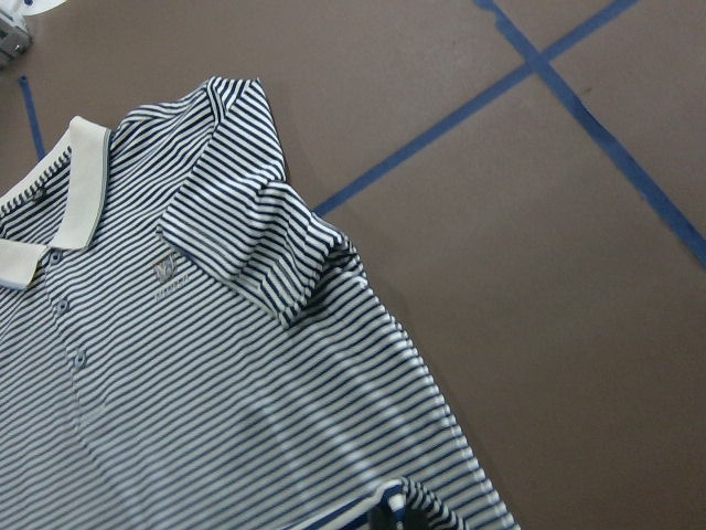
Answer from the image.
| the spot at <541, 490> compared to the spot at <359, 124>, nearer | the spot at <541, 490> |
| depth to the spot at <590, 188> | 30.4 cm |
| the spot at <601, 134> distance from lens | 31.1 cm |
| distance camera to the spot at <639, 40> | 32.0 cm |
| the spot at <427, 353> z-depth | 31.0 cm |
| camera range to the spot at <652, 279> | 27.9 cm |
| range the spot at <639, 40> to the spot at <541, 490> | 27.7 cm |
